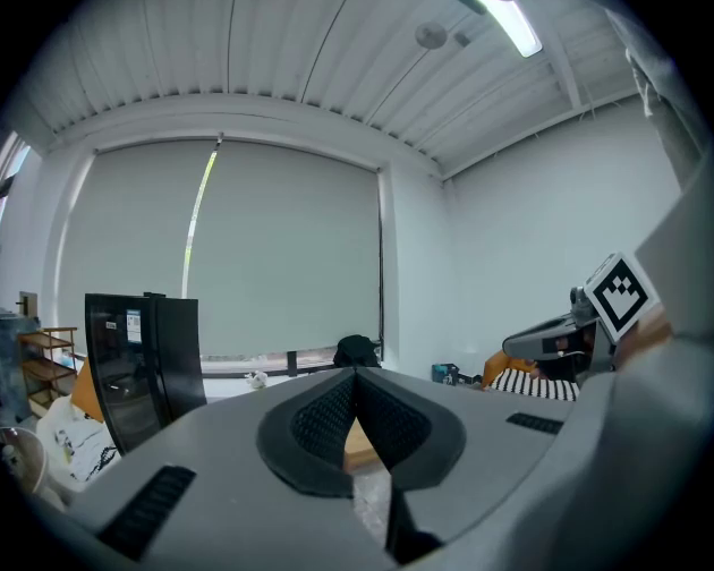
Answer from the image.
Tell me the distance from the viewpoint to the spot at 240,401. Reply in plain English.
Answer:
The z-distance from the camera to the spot at 240,401 is 6.0 centimeters.
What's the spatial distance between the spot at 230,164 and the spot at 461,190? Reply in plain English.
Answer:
The spot at 461,190 lies at a distance from the spot at 230,164 of about 265.4 centimeters.
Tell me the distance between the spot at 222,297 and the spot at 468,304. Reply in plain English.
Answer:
As the crow flies, the spot at 222,297 to the spot at 468,304 is 247.4 centimeters.
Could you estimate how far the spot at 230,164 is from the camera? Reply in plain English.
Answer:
Along the camera's viewing axis, the spot at 230,164 is 110.0 centimeters out.
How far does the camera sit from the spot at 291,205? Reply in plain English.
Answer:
Relative to the camera, the spot at 291,205 sits at a depth of 135.1 centimeters.
